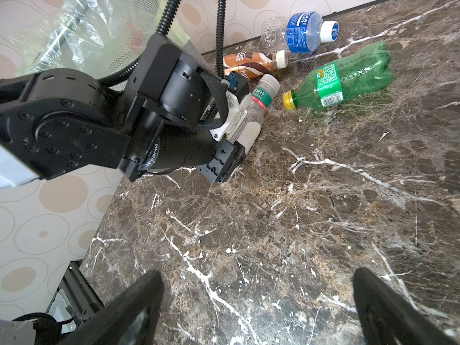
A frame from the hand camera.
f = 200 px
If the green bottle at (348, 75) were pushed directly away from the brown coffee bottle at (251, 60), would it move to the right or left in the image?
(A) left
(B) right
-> B
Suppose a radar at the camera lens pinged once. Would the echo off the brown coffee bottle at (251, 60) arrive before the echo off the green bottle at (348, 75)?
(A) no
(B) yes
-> A
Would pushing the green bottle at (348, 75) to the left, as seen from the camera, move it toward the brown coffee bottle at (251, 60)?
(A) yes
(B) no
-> A
